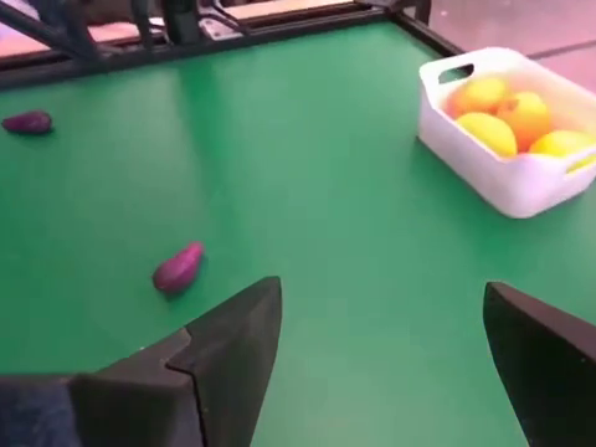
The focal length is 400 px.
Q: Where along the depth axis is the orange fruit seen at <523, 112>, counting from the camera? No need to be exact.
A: The orange fruit seen at <523, 112> is at a depth of 0.42 m.
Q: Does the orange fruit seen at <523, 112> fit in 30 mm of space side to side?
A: no
